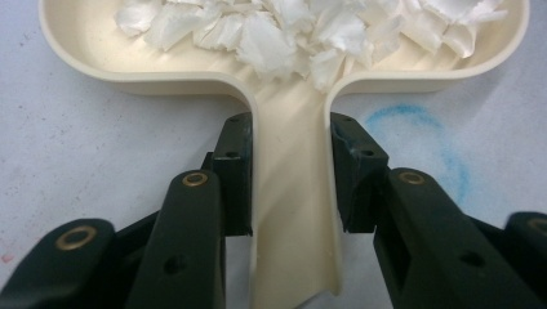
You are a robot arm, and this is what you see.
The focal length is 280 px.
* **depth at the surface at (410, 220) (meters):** 0.059
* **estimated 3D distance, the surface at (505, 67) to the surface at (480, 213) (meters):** 0.062
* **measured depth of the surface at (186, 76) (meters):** 0.089
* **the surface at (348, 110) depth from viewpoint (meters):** 0.105
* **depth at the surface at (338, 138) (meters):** 0.086
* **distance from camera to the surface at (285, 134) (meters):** 0.101
